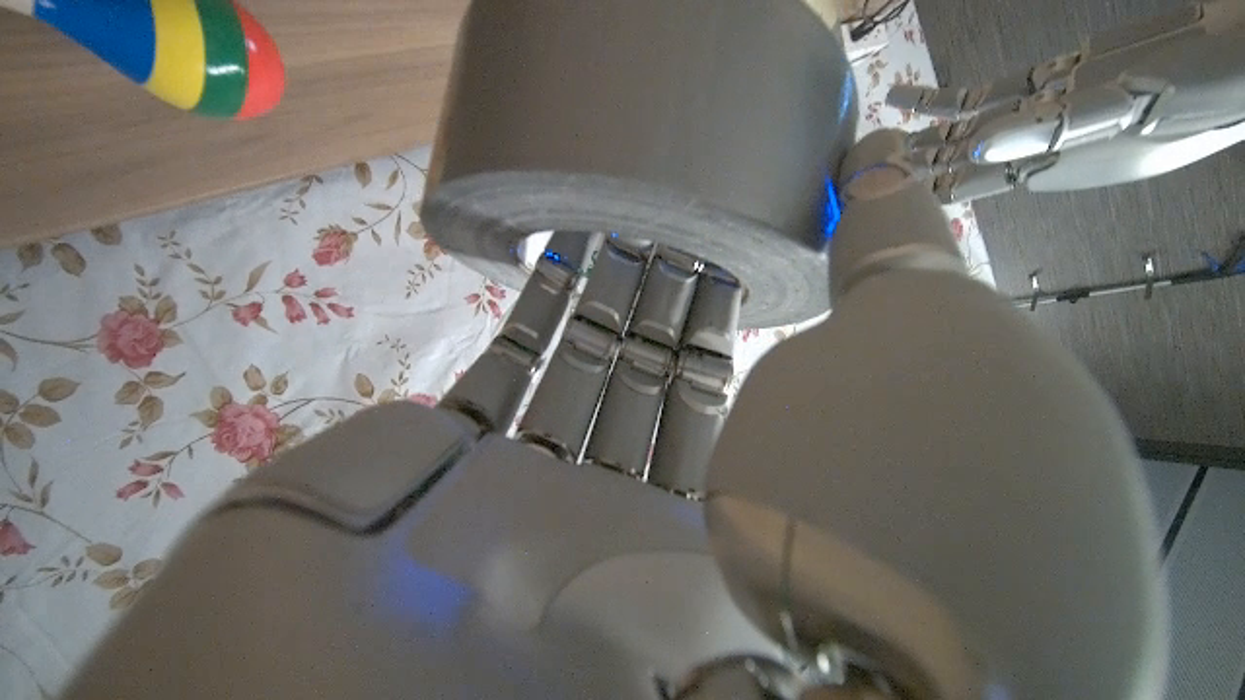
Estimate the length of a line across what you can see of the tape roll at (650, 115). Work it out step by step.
True size ≈ 8.8 cm
Opposite edges: (443, 111), (834, 172)
Size in the image = sqrt((834 - 443)^2 + (172 - 111)^2) = 396 px
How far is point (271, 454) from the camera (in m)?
0.447
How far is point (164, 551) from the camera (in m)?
0.413
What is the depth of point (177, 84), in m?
0.209
